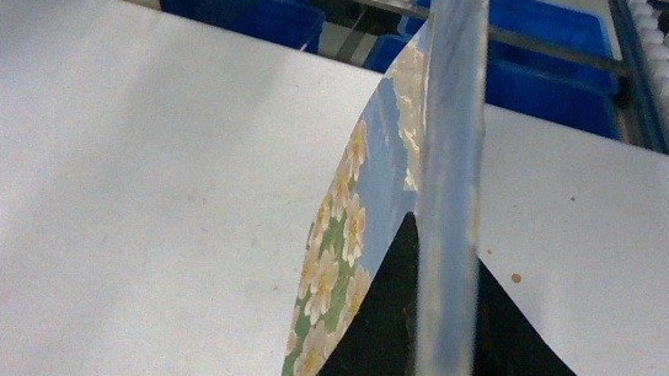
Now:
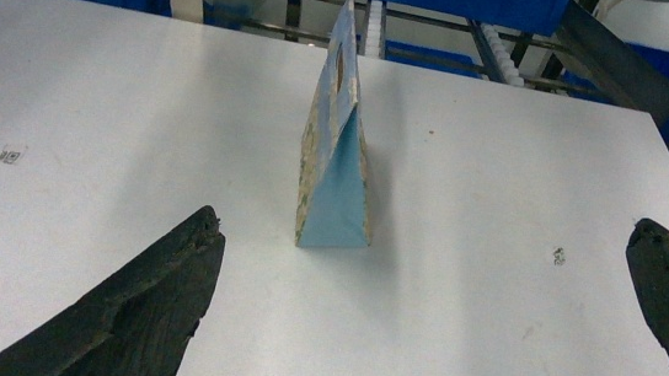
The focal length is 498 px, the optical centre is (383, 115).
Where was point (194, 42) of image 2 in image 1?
[129, 48]
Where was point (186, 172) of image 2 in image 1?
[8, 353]
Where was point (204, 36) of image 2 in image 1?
[150, 35]
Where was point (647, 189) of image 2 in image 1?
out of view
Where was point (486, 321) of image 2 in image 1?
out of view
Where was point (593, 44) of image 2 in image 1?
out of view
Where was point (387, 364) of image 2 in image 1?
out of view
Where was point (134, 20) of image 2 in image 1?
out of view
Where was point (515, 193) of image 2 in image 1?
out of view
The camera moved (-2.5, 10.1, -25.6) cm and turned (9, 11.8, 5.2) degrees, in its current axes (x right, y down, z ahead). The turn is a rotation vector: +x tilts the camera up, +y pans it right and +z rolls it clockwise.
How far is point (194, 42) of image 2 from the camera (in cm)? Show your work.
Match in image 1: (129, 48)
Lens distortion: small
Without the rotation = (129, 48) rotated by (-9, -11.8, -5.2) degrees = (-18, 154)
Shift in x = -18 - 194 = -212 px
Pixels from centre = -18 - 383 = -401 px
Depth = (focal length · move right - pixels from centre · move ahead) / shift = (498 · (-2.5) - (-401) · (-25.6)) / (-212) = (-1245 - 10265.6) / (-212) = -11510.6 / (-212) = 54.3 cm
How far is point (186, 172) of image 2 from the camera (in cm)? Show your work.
Match in image 1: (8, 353)
Lens distortion: small
Without the rotation = (8, 353) rotated by (-9, -11.8, -5.2) degrees = (-210, 580)
Shift in y = 580 - 172 = 408 px
Pixels from centre = 580 - 115 = 465 px
Depth = (focal length · move down - pixels from centre · move ahead) / shift = (498 · 10.1 - 465 · (-25.6)) / 408 = (5029.8 - (-11904)) / 408 = 16933.8 / 408 = 41.5 cm
